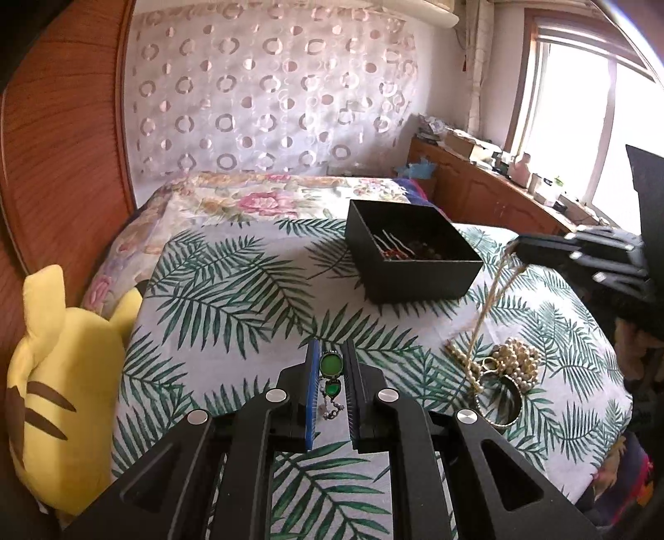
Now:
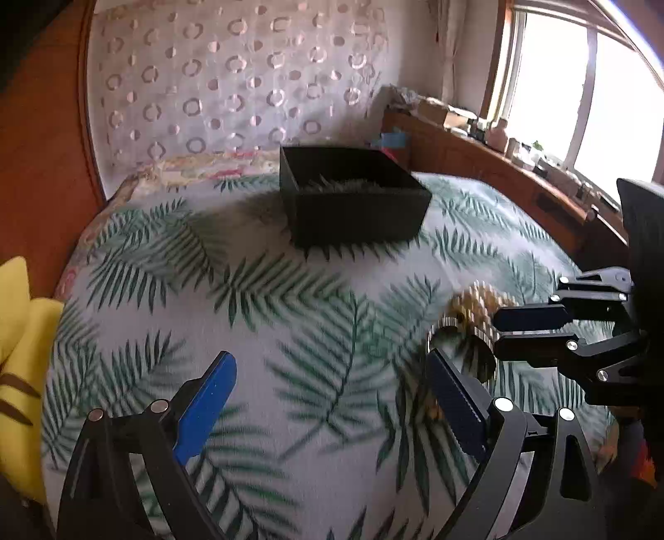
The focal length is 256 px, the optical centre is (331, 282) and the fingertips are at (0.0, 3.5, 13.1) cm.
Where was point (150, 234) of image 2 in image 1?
[223, 272]
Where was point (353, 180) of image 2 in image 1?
[417, 243]
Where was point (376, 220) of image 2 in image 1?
[437, 283]
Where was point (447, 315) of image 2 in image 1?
[489, 364]
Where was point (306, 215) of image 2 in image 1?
[386, 278]
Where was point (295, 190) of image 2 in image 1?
[379, 256]
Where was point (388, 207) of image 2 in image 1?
[448, 272]
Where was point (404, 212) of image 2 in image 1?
[459, 276]
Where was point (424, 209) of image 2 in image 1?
[475, 273]
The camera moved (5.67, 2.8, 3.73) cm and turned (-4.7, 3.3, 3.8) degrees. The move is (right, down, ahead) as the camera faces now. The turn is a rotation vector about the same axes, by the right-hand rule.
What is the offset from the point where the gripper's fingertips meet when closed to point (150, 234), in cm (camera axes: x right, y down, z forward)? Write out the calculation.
In image 1: (223, 272)
Lens distortion: too large to triangulate
Depth ≈ 21.9 cm
Right of the camera ≈ -19.3 cm
Down from the camera ≈ -5.2 cm
Offset = (right, down, depth) - fingertips = (-19.3, -5.2, 21.9) - (0.0, 3.5, 13.1) = (-19.3, -8.7, 8.8) cm
Would the fingertips close on that exact spot? no
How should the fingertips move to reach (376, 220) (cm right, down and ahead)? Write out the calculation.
In image 1: (437, 283)
Lens distortion: too large to triangulate
Depth ≈ 22.0 cm
Right of the camera ≈ 3.9 cm
Down from the camera ≈ -5.5 cm
Offset = (right, down, depth) - fingertips = (3.9, -5.5, 22.0) - (0.0, 3.5, 13.1) = (3.9, -9.0, 8.9) cm
Would the fingertips close on that exact spot? no
